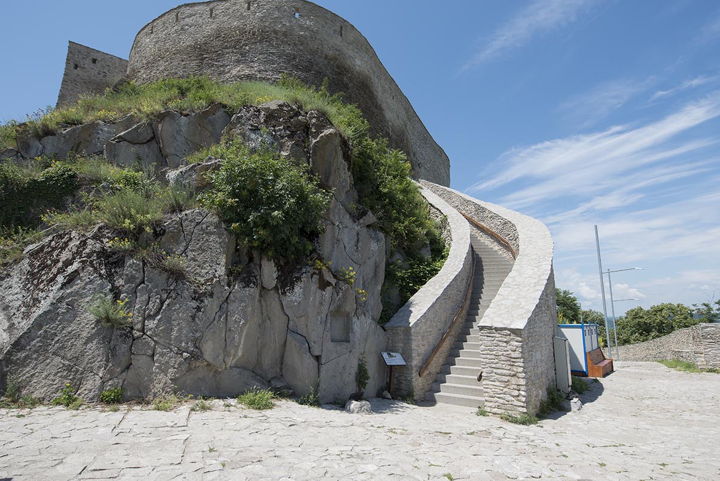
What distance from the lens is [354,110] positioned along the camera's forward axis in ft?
40.6

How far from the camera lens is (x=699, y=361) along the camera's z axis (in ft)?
52.9

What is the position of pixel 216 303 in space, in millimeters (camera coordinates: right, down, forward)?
(-2500, 1098, 6866)

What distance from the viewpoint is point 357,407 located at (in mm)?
6960

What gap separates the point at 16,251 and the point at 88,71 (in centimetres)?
1335

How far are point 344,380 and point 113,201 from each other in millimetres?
5424

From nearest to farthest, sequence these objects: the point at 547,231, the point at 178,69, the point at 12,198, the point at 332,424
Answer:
the point at 332,424
the point at 12,198
the point at 547,231
the point at 178,69

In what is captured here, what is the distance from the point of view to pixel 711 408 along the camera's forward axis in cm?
893

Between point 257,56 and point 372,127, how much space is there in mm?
5730

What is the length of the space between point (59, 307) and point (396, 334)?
20.3 feet

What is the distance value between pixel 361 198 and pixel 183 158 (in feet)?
14.2

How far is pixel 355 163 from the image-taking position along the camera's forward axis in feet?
34.1

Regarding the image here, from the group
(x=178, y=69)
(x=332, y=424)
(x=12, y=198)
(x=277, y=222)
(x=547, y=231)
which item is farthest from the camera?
(x=178, y=69)

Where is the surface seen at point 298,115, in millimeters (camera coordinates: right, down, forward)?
(-1360, -2732, 8920)

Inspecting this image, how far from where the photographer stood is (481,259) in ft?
43.7

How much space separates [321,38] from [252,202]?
40.8 ft

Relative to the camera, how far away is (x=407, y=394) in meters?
8.27

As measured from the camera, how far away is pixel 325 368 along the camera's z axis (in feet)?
24.0

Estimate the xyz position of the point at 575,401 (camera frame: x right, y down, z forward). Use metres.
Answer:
(4.77, 3.58, 8.70)

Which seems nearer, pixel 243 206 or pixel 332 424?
pixel 332 424

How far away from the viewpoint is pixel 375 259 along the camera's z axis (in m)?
9.47

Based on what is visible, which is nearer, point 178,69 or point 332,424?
point 332,424

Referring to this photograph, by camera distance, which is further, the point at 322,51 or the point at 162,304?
the point at 322,51
